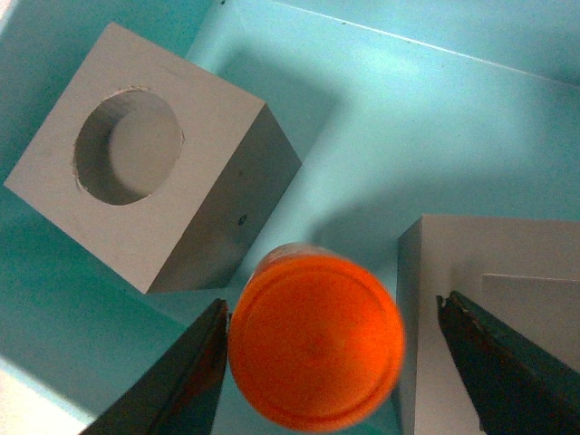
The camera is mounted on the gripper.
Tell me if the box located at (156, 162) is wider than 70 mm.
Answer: yes
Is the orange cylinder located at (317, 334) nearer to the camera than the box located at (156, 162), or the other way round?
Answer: the orange cylinder
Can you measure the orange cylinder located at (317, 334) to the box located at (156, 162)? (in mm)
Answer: approximately 112 mm
